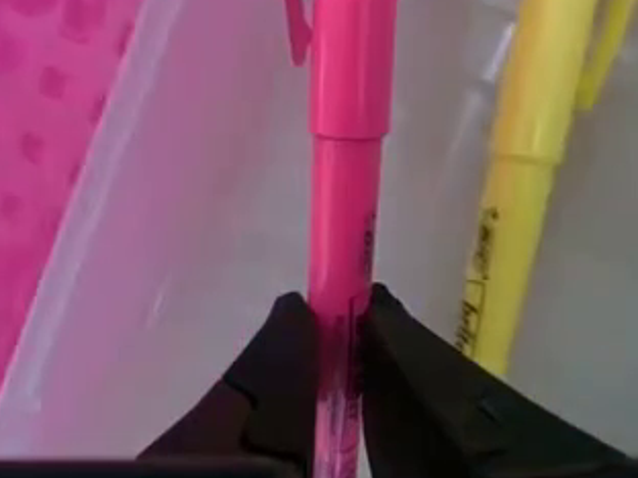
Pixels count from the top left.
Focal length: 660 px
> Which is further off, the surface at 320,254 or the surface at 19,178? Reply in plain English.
Between the surface at 320,254 and the surface at 19,178, the greater distance from the camera belongs to the surface at 19,178.
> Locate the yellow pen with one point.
542,105
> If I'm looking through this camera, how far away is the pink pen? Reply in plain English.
The estimated depth of the pink pen from the camera is 86 millimetres.
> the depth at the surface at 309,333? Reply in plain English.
The surface at 309,333 has a depth from the camera of 90 millimetres.
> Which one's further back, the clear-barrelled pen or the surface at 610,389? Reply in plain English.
No clear-barrelled pen in view, so I can't say.
